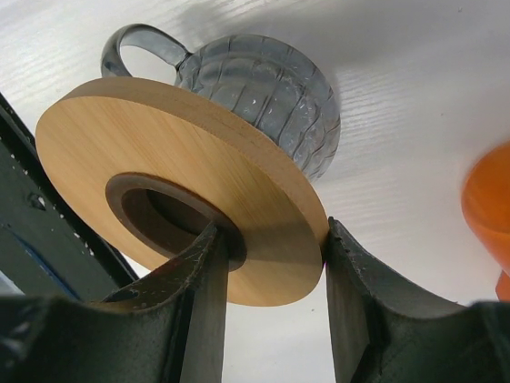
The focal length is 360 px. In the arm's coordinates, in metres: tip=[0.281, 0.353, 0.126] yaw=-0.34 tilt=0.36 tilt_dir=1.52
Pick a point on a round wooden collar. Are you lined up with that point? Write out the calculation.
Round wooden collar: pixel (115, 125)
Spot straight below the gripper: (281, 226)
Offset right in the picture ≈ -0.048 m
Offset up in the picture ≈ 0.051 m
Picture right, in the arm's axes = (cos(yaw), sin(yaw)) = (cos(-0.34), sin(-0.34)) = (0.943, -0.333)
Picture up, in the arm's axes = (-sin(yaw), cos(yaw)) = (0.333, 0.943)
Move = offset right × picture right + offset up × picture up = -0.048 × (0.943, -0.333) + 0.051 × (0.333, 0.943) = (-0.028, 0.064) m
Goal = tip + move = (0.281, 0.353) + (-0.028, 0.064) = (0.253, 0.417) m
Length of the move = √((-0.028)² + 0.064²) = 0.070 m
Lined up (within 0.02 m)? 0.070 ≥ 0.02, so no
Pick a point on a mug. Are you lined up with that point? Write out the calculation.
Mug: pixel (261, 79)
Spot straight below the gripper: (281, 226)
Offset right in the picture ≈ -0.018 m
Offset up in the picture ≈ 0.045 m
Picture right, in the arm's axes = (cos(yaw), sin(yaw)) = (cos(-0.34), sin(-0.34)) = (0.943, -0.333)
Picture up, in the arm's axes = (-sin(yaw), cos(yaw)) = (0.333, 0.943)
Move = offset right × picture right + offset up × picture up = -0.018 × (0.943, -0.333) + 0.045 × (0.333, 0.943) = (-0.002, 0.048) m
Goal = tip + move = (0.281, 0.353) + (-0.002, 0.048) = (0.279, 0.401) m
Length of the move = √((-0.002)² + 0.048²) = 0.048 m
Lined up (within 0.02 m)? 0.048 ≥ 0.02, so no
